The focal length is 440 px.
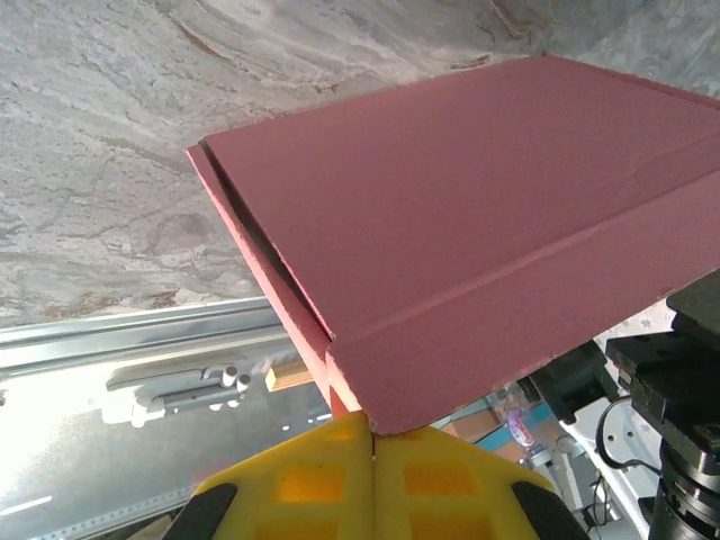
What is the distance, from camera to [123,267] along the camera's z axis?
0.247 metres

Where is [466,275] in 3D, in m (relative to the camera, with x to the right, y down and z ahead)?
(0.023, 0.001, 0.101)

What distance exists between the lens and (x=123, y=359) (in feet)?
1.046

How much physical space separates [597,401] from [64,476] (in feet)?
1.758

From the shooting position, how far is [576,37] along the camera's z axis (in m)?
0.249

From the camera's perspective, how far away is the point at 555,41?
0.805 feet

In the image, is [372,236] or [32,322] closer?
[372,236]

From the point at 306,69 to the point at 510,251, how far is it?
14.0 centimetres

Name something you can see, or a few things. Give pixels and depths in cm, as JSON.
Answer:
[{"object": "pink paper box", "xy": [473, 225], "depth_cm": 11.5}, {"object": "marble table", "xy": [102, 170], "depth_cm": 19.6}]

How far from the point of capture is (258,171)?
0.160m

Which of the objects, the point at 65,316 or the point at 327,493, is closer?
the point at 327,493

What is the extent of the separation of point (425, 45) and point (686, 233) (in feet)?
0.497

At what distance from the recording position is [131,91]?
173 mm

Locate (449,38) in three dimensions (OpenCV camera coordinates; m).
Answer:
(0.041, -0.114, 0.215)

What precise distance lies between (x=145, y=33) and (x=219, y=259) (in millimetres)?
142

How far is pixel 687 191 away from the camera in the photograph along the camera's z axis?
0.115 meters

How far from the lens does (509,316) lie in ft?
0.312

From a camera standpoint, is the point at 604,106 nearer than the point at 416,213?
No
